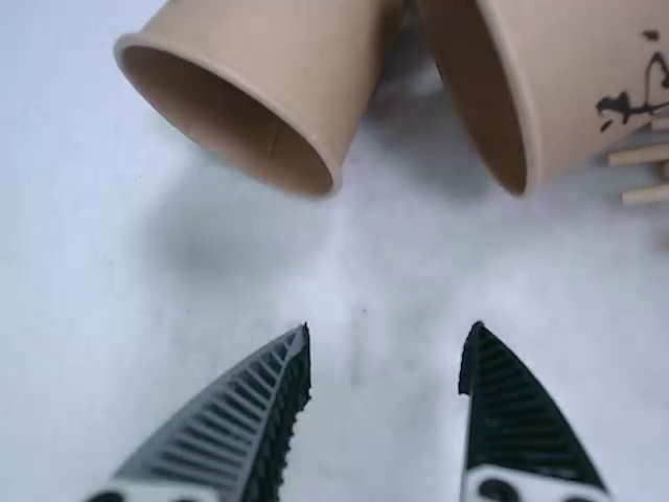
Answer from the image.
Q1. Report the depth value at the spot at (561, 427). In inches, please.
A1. 3.5 in

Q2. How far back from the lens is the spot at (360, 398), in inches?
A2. 5.9 in

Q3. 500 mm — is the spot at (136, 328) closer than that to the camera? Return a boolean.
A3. true

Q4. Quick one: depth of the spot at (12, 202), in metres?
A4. 0.230 m

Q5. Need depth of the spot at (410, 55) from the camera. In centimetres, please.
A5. 17.4 cm

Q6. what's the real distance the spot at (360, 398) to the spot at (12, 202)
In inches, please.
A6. 7.7 in

